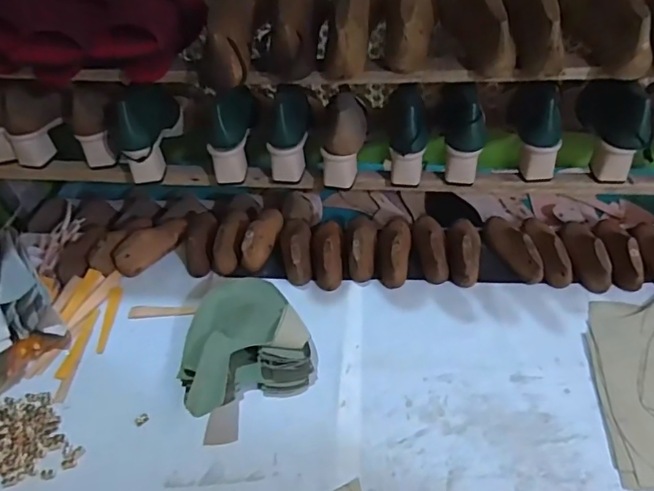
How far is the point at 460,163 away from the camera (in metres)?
0.771

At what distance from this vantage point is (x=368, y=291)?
80.4cm

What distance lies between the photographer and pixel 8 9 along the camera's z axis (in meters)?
0.654

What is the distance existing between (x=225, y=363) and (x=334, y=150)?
0.333m

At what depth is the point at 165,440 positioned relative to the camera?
670mm

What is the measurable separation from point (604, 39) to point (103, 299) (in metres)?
0.819

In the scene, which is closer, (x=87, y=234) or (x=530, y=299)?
(x=530, y=299)

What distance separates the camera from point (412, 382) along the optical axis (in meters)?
0.696

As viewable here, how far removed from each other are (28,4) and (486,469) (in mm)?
812

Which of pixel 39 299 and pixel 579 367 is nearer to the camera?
pixel 579 367

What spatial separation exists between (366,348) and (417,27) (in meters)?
0.437

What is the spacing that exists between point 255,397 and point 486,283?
382 mm

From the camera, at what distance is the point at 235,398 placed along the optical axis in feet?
2.287

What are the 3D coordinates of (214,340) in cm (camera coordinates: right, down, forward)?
(-15.2, 12.8, 70.0)

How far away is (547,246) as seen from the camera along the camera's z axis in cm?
76.8

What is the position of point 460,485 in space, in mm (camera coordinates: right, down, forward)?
(158, 284, 601)

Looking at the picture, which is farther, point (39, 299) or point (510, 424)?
point (39, 299)

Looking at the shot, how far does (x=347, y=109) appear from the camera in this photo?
759mm

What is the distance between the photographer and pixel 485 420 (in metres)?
0.649

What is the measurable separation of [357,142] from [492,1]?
0.261 meters

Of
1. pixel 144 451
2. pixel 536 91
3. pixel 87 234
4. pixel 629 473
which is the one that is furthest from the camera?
pixel 87 234

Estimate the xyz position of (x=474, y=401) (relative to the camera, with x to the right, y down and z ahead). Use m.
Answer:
(0.194, 0.205, 0.667)

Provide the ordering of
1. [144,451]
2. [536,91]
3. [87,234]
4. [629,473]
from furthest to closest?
[87,234] > [536,91] > [144,451] > [629,473]
